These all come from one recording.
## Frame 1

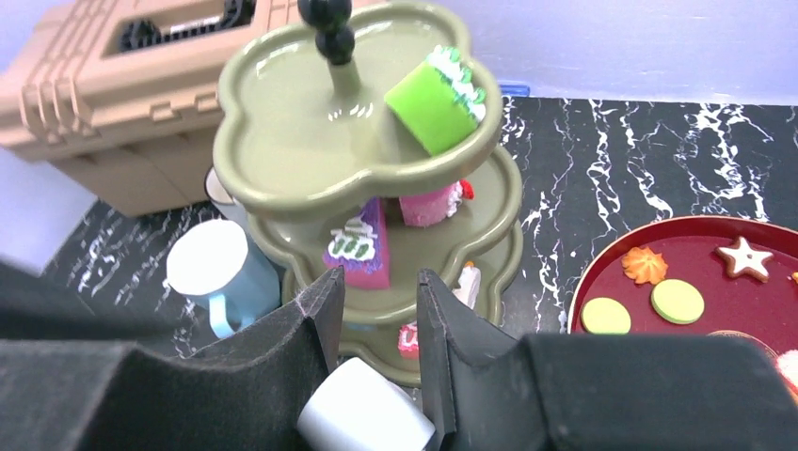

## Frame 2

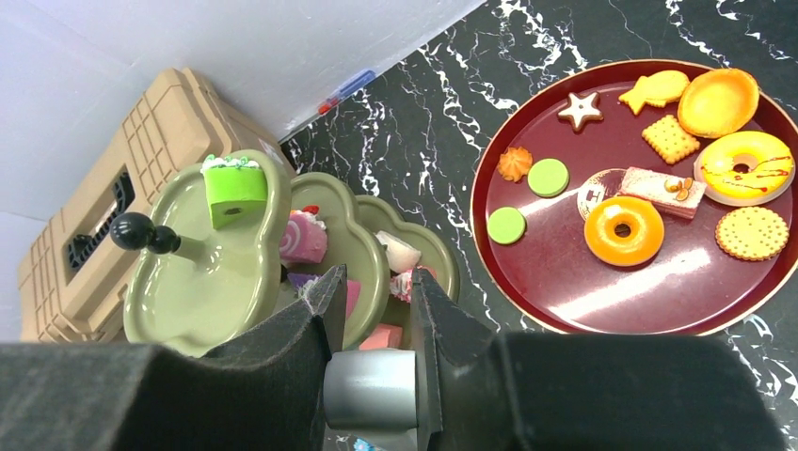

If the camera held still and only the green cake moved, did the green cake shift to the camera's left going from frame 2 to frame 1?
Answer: no
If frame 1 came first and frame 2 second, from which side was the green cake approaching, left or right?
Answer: right
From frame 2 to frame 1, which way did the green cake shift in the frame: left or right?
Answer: right
